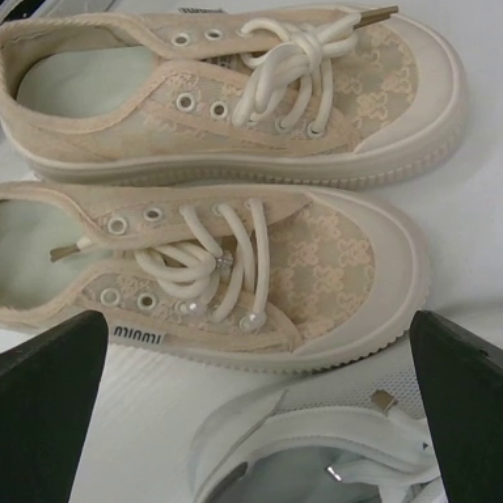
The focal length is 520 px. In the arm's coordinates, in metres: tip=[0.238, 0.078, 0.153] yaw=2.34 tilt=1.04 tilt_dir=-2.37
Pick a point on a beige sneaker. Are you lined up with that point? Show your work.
Beige sneaker: pixel (262, 278)
Spot straight below the gripper: (259, 333)
Offset right in the picture ≈ 0.002 m
Offset up in the picture ≈ 0.023 m
Picture right, in the arm's axes = (cos(yaw), sin(yaw)) = (cos(2.34), sin(2.34)) = (-0.696, 0.718)
Picture up, in the arm's axes = (-sin(yaw), cos(yaw)) = (-0.718, -0.696)
Move = offset right * picture right + offset up * picture up = 0.002 * (-0.696, 0.718) + 0.023 * (-0.718, -0.696) = (-0.018, -0.015) m
New position = tip + move = (0.238, 0.078) + (-0.018, -0.015) = (0.220, 0.063) m
Length of the move = sqrt((-0.018)^2 + (-0.015)^2) = 0.023 m
Lined up (within 0.02 m)? 0.023 >= 0.02, so no
